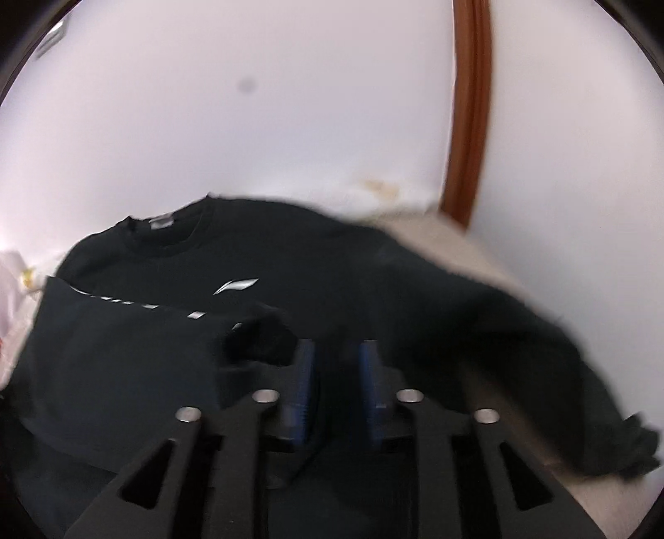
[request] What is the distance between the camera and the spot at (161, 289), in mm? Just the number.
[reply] 245
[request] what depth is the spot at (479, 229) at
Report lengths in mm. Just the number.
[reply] 492
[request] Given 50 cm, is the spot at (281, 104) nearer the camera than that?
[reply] yes
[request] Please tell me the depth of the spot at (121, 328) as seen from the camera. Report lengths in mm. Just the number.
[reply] 190
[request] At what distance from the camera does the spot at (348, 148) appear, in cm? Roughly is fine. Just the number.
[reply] 38
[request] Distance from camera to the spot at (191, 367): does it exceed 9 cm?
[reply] yes
